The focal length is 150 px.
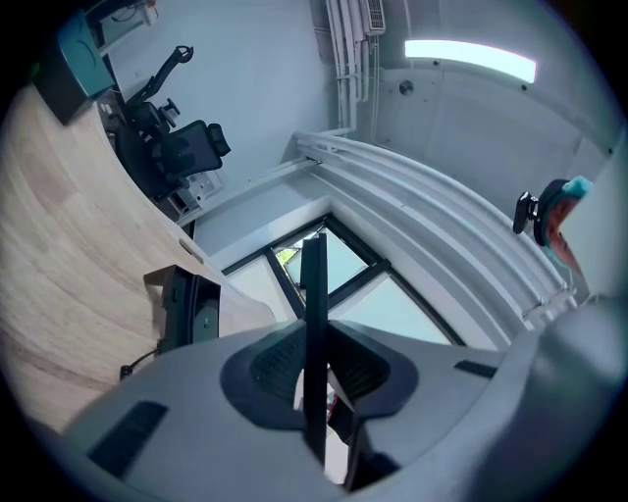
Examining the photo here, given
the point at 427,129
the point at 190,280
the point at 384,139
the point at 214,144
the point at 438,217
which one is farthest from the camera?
the point at 384,139

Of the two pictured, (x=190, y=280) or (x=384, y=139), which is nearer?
(x=190, y=280)

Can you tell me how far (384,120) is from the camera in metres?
1.686

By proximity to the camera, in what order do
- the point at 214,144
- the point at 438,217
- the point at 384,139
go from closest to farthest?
1. the point at 438,217
2. the point at 214,144
3. the point at 384,139

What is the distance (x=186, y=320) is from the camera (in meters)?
0.165

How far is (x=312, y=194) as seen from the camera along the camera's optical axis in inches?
63.36

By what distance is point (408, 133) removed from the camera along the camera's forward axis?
153.9cm

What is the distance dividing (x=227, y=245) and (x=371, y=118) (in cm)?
260.1

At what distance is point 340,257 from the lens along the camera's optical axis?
150.6 cm

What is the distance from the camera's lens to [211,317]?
0.214 meters

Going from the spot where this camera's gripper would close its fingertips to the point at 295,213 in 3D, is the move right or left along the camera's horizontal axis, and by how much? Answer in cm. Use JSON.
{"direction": "left", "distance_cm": 19.8}

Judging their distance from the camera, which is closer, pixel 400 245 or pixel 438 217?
pixel 438 217

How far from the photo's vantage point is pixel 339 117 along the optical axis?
5.756ft

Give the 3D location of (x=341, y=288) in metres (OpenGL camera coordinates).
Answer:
(0.220, -0.316, -1.151)

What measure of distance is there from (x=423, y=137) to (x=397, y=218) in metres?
1.384

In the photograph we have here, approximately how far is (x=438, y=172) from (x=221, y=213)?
2.212m

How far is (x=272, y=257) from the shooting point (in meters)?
1.478

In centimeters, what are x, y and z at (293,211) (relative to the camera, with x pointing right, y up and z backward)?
(-20.7, 38.5, -145.7)

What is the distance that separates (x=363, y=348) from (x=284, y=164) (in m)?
2.122

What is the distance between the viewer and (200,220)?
67.05 inches

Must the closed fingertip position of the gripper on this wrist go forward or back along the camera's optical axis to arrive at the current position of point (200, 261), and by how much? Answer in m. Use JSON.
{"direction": "forward", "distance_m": 0.291}

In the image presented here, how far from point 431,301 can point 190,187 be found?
251.9cm

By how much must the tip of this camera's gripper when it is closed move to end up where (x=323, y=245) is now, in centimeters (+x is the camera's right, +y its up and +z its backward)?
(-0.1, 5.6, -0.8)

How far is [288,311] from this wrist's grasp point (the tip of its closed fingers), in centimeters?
115.7

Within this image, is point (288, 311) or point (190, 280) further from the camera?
point (288, 311)

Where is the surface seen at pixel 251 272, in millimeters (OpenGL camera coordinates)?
(-643, -234, -1443)

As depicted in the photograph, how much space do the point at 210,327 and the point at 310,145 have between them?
85.58 inches
